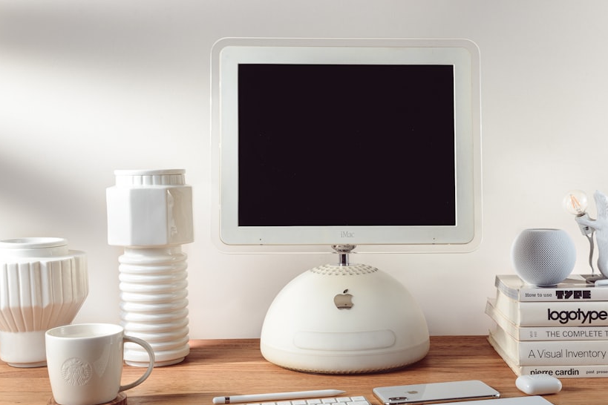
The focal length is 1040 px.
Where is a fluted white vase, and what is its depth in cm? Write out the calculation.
Location: (30, 294)
Edges: (9, 363), (47, 237)
Size in pixels = √((47 - 9)² + (363 - 237)²) = 132 px
True size ≈ 19.1 cm
Distance from the camera = focal length × true size / size in pixels = 1040 × 19.1 / 132 = 150.5 cm
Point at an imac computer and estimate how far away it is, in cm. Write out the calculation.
Location: (345, 181)
Edges: (345, 41), (345, 371)
Size in pixels = 371 - 41 = 330 px
True size ≈ 47.7 cm
Distance from the camera = focal length × true size / size in pixels = 1040 × 47.7 / 330 = 150.3 cm
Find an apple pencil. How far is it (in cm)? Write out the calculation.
Location: (279, 396)
Edges: (212, 400), (344, 392)
Size in pixels = √((344 - 212)² + (400 - 392)²) = 132 px
True size ≈ 17.2 cm
Distance from the camera = focal length × true size / size in pixels = 1040 × 17.2 / 132 = 135.5 cm
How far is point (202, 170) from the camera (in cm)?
168.1
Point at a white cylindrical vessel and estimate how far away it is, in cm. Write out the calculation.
Location: (151, 261)
Edges: (147, 170), (159, 365)
Size in pixels = √((159 - 147)² + (365 - 170)²) = 195 px
True size ≈ 28.2 cm
Distance from the camera = focal length × true size / size in pixels = 1040 × 28.2 / 195 = 150.4 cm
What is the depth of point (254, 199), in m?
1.502
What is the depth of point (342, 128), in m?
1.502
